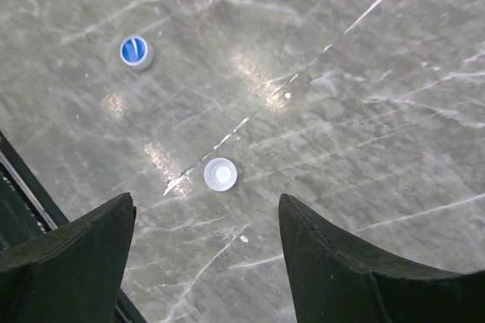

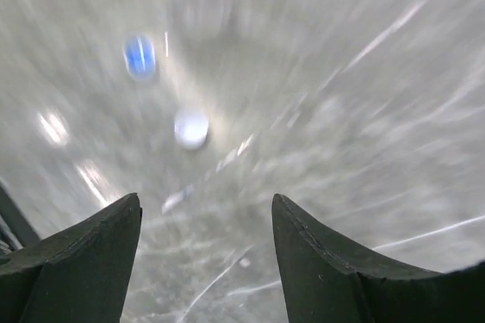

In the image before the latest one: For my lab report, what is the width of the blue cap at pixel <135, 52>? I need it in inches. About 1.3 in across.
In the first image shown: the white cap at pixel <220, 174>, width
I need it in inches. Around 1.3 in, I'd say.
